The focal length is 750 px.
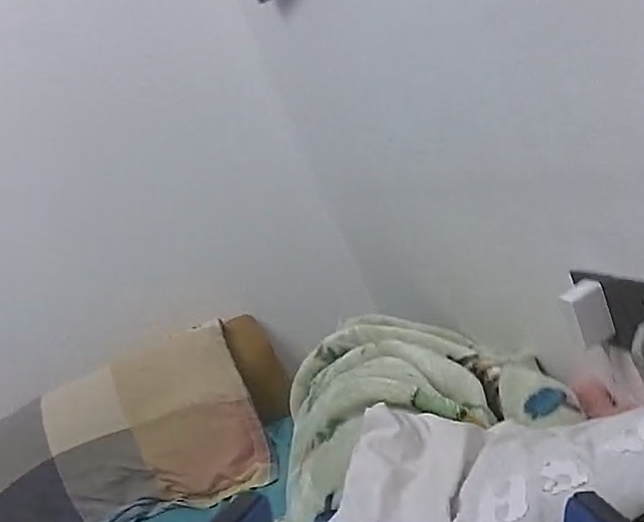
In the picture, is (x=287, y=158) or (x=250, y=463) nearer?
(x=250, y=463)

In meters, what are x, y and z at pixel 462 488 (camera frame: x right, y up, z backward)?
(0.086, -0.141, -0.444)

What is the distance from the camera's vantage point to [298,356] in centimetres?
167.1

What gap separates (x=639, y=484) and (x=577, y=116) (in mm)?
369

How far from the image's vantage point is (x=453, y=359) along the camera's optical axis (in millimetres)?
931

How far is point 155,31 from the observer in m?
1.578

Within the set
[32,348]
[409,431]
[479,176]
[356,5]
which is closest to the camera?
[409,431]

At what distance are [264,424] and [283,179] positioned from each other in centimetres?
54.1

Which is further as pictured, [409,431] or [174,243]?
[174,243]

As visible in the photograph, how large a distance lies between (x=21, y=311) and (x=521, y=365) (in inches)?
44.41

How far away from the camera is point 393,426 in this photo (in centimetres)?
56.0

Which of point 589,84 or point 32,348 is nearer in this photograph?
point 589,84

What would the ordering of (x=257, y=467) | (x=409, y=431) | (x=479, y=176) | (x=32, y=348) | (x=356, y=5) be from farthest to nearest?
(x=32, y=348) → (x=257, y=467) → (x=356, y=5) → (x=479, y=176) → (x=409, y=431)

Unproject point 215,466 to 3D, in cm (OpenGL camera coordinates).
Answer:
(-19.9, -36.7, -131.2)

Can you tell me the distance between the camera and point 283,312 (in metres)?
1.663

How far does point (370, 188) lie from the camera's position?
131.2 centimetres

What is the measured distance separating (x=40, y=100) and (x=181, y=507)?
35.67 inches

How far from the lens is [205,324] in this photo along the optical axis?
5.071ft

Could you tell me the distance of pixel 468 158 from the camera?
86.9 centimetres

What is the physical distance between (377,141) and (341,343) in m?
0.323

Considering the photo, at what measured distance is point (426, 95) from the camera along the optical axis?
903mm

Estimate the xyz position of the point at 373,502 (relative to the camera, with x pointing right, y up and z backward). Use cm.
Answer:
(3.3, -16.4, -48.9)

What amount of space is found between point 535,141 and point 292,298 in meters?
1.017
